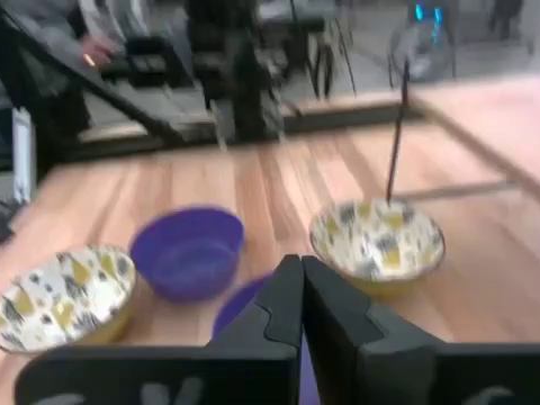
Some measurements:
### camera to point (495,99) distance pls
about 35.3 centimetres

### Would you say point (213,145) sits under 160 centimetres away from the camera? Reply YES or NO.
YES

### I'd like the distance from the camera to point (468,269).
about 37.3 centimetres

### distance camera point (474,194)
about 48.3 centimetres

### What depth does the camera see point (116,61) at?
about 102.8 centimetres

